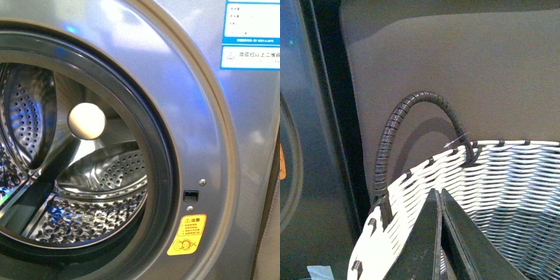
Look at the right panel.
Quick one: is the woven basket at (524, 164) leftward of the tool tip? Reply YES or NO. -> NO.
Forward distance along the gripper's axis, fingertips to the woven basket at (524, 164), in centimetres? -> Along the tool axis, the woven basket at (524, 164) sits beyond the tool tip by 19 centimetres.
